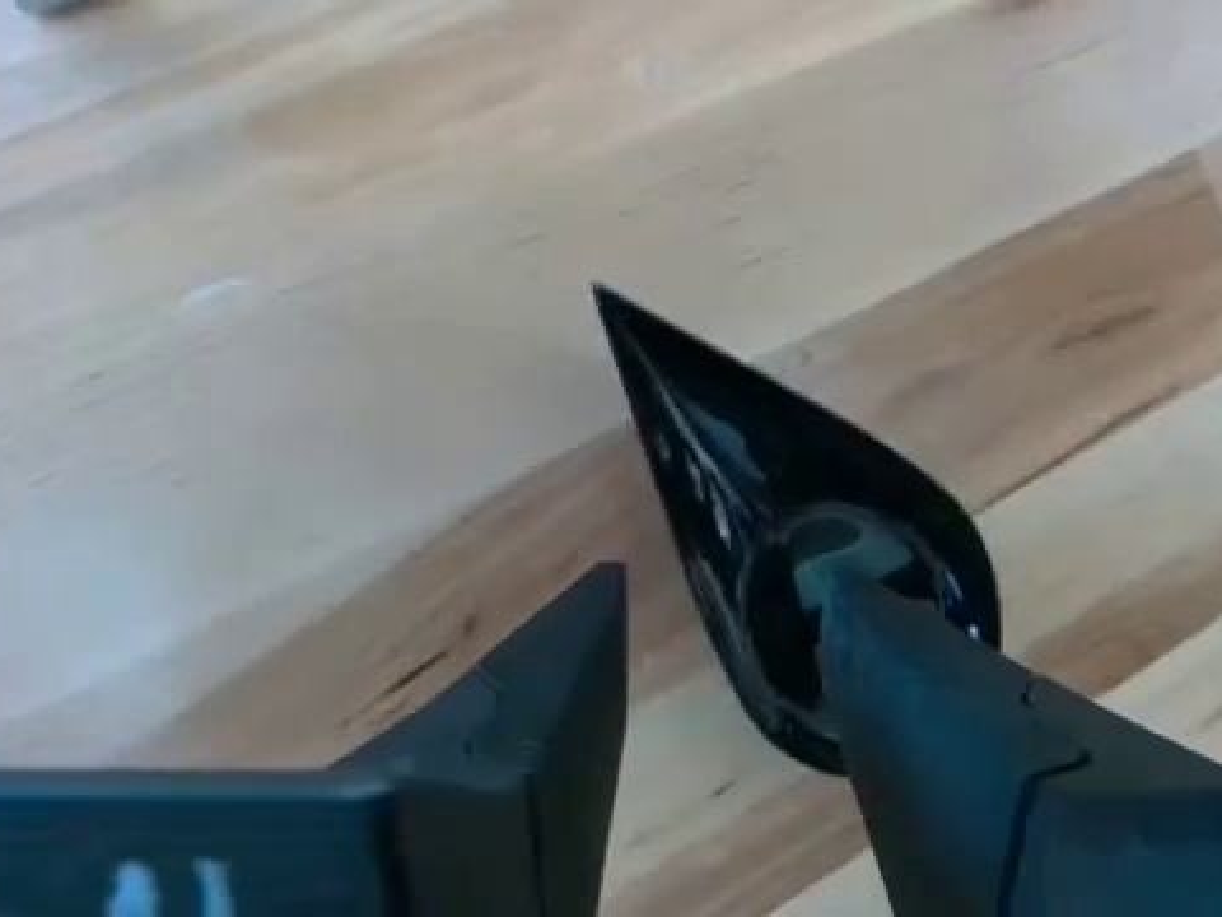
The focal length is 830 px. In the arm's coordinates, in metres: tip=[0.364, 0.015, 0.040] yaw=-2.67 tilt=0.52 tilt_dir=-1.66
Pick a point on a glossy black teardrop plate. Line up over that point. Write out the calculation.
Glossy black teardrop plate: pixel (793, 495)
Where the gripper would land: (732, 608)
Error right in the image ~ 0.009 m
Error up in the image ~ 0.015 m
Image right, in the arm's axes = (cos(yaw), sin(yaw)) = (cos(-2.67), sin(-2.67)) = (-0.891, -0.454)
Image up, in the arm's axes = (-sin(yaw), cos(yaw)) = (0.454, -0.891)
Move = error right * image right + error up * image up = 0.009 * (-0.891, -0.454) + 0.015 * (0.454, -0.891) = (-0.001, -0.017) m
Goal = tip + move = (0.364, 0.015) + (-0.001, -0.017) = (0.363, -0.002) m
Distance to move = sqrt((-0.001)**2 + (-0.017)**2) = 0.017 m
Lined up to begin with (within 0.02 m)? 0.017 < 0.02, so yes
